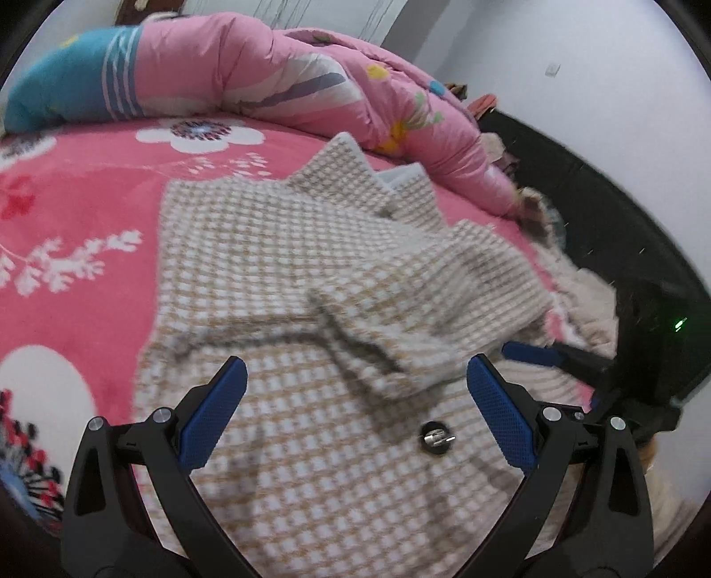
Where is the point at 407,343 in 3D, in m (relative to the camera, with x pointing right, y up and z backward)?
(0.034, -0.041, -0.183)

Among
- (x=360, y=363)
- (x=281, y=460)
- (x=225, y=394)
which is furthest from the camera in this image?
(x=360, y=363)

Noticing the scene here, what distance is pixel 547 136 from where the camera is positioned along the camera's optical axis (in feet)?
2.90

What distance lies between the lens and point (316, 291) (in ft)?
0.65

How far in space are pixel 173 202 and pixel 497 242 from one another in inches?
14.08

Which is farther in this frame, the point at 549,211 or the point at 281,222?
the point at 549,211

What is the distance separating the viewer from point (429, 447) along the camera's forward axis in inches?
6.31

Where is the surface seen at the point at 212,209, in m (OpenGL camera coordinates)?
(-0.133, 0.068, -0.219)

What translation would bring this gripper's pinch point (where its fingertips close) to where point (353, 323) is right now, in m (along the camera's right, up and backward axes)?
(-0.003, 0.007, -0.058)

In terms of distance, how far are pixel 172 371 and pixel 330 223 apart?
0.21 meters

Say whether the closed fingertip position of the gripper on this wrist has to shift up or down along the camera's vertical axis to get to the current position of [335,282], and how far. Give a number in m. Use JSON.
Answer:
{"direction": "up", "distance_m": 0.035}

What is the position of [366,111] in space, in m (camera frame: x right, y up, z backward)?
(0.022, 0.409, -0.559)

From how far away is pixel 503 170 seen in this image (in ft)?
3.21

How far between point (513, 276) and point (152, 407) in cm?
35.9

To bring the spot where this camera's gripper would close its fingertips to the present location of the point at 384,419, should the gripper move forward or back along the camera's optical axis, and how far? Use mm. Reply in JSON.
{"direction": "forward", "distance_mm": 39}

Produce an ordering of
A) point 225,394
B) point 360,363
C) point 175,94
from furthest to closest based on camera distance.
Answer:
point 175,94, point 360,363, point 225,394

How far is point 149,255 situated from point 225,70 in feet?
1.53

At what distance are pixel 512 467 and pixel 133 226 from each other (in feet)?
1.30

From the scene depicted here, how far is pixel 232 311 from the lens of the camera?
16.4 cm

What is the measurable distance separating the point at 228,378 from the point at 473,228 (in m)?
0.33

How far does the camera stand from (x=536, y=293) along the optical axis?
0.995ft

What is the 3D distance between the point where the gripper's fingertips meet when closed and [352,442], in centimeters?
6.7

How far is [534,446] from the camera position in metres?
0.06

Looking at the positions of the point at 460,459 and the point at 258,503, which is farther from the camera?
the point at 460,459

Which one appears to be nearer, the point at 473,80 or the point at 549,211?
the point at 549,211

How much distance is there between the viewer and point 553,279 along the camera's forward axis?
587 millimetres

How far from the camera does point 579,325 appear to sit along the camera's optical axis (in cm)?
46.1
